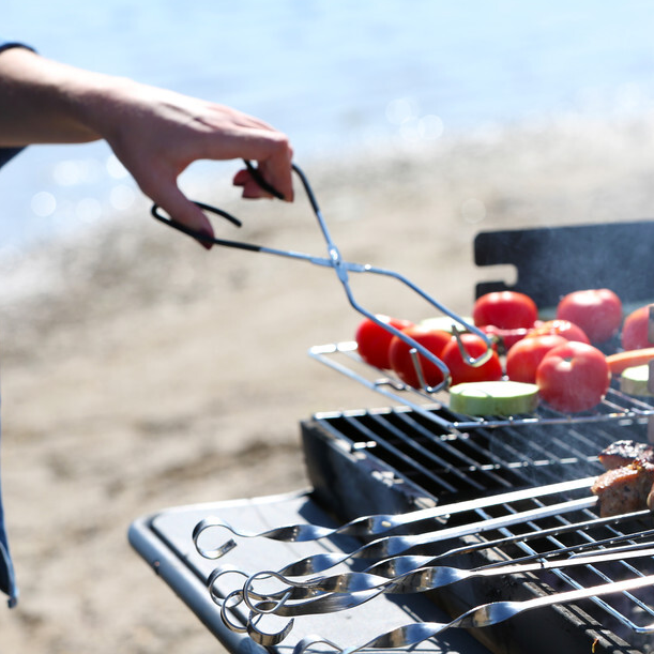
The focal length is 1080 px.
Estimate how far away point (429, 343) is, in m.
2.961
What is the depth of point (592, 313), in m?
3.152
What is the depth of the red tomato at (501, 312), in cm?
317.4
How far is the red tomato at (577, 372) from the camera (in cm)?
265.4
